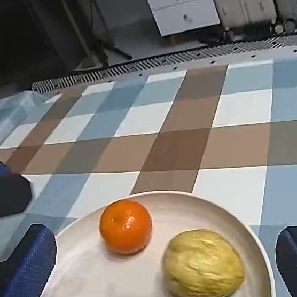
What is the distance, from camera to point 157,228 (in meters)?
0.31

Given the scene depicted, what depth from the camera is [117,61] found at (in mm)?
2350

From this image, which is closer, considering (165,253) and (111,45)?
(165,253)

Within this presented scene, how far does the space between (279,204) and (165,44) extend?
213.3cm

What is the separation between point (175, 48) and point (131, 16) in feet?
1.90

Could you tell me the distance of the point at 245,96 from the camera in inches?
17.24

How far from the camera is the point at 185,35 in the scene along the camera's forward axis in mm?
2119

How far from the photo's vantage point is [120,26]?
8.372 ft

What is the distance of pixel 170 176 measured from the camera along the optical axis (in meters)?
0.37

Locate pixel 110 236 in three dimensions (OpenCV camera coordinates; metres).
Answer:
(-0.034, 0.077, 0.279)

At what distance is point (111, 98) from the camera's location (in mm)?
594

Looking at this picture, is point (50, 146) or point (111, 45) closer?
point (50, 146)

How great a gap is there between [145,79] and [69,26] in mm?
2133

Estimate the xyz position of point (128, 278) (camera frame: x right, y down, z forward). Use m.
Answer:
(-0.018, 0.116, 0.277)

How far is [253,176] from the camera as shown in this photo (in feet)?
1.05

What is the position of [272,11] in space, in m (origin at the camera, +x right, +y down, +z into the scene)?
(0.732, -0.823, 1.746)

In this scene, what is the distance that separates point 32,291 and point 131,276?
0.627ft

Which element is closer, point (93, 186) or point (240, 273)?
point (240, 273)

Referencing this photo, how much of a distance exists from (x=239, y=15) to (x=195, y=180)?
70.38 inches

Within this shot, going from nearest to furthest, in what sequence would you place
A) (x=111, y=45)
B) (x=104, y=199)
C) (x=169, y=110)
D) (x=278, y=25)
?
(x=104, y=199), (x=169, y=110), (x=278, y=25), (x=111, y=45)

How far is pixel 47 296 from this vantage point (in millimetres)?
280

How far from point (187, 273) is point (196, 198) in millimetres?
84

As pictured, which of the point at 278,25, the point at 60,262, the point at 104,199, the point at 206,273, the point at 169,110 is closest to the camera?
the point at 206,273
